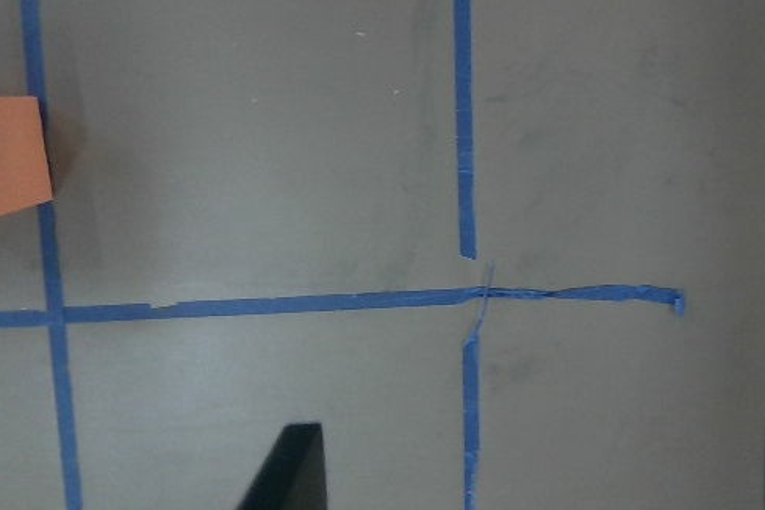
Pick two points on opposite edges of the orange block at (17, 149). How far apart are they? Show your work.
Actual size ~ 6.1 cm
Edge pixels: (17, 97), (17, 210)
Apparent size = 210 - 97 = 113 px
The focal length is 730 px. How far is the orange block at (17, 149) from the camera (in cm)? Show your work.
Distance from the camera = focal length * actual size / apparent size = 730 * 6.1 / 113 = 39.4 cm
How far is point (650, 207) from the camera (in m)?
0.444
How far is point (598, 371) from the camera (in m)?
0.455
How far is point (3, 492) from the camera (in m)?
0.436
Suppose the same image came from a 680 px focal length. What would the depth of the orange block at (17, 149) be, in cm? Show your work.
Distance from the camera = focal length * actual size / apparent size = 680 * 6.1 / 113 = 36.7 cm
